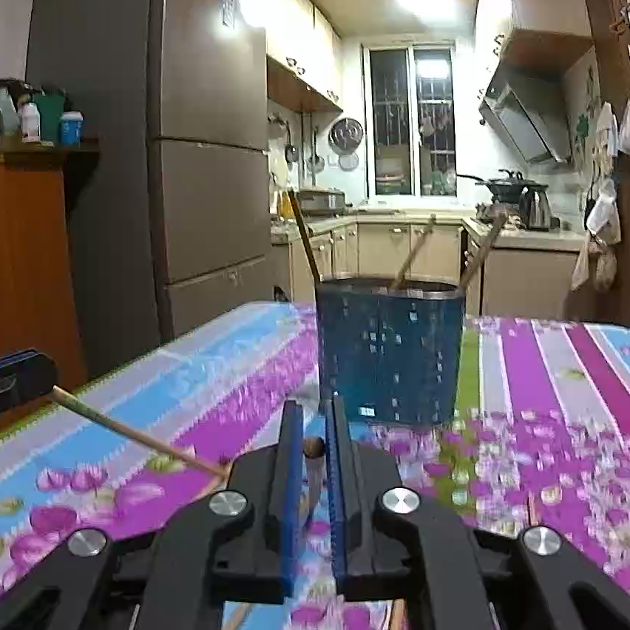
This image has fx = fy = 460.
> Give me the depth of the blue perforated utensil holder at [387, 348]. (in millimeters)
431 mm.
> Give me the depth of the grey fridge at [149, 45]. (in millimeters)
924 mm.
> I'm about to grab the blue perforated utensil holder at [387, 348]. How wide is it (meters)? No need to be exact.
0.14 m.
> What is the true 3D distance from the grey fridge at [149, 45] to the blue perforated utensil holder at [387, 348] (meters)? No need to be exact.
0.96 m.
